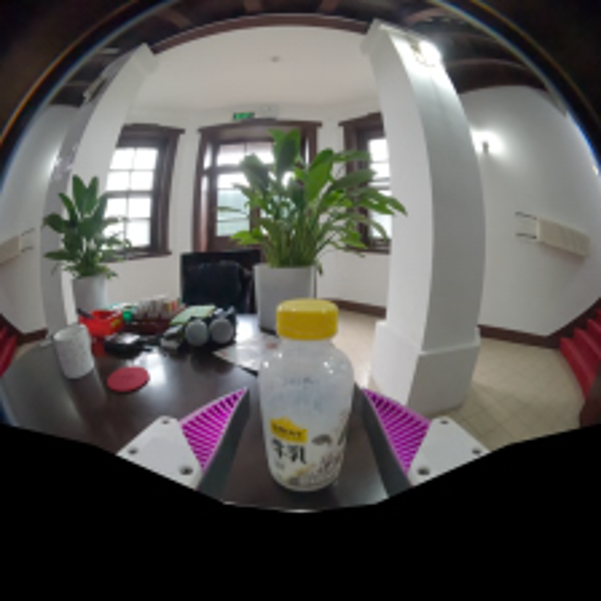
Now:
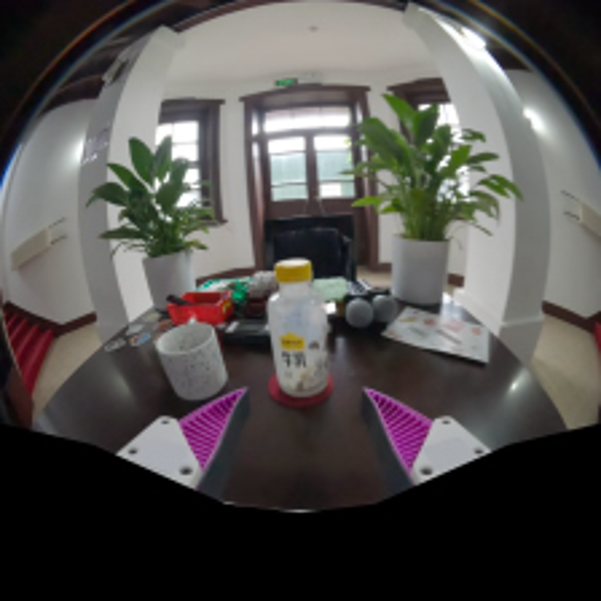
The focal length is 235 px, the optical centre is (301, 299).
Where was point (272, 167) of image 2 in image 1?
[219, 202]
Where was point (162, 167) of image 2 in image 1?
[90, 203]
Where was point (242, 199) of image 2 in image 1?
[187, 232]
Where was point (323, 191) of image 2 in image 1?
hidden
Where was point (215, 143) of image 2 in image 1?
[169, 173]
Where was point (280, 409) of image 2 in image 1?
[107, 390]
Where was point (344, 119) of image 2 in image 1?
hidden
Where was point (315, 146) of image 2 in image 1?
hidden
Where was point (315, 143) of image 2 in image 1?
hidden
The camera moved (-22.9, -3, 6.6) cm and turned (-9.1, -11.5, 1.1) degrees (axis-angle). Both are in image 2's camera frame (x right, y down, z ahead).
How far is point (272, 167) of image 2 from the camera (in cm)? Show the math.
Same point in image 1: (219, 202)
Lens distortion: too large to triangulate
Depth: about 326.4 cm
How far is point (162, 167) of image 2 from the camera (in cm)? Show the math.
Same point in image 1: (90, 203)
Lens distortion: too large to triangulate
Depth: about 47.2 cm
